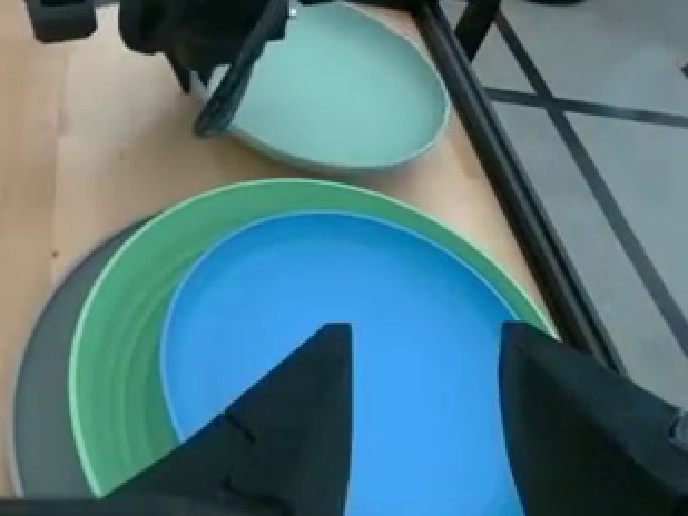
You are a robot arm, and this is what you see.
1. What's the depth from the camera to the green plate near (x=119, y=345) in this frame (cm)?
31.8 centimetres.
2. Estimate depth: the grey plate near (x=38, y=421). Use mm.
298 millimetres.
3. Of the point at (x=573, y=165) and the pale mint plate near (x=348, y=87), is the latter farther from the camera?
No.
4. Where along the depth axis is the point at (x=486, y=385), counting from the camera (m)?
0.366 metres.
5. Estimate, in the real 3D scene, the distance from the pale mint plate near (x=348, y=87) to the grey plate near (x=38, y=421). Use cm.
33.4 centimetres.
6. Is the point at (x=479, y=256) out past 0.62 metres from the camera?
No.
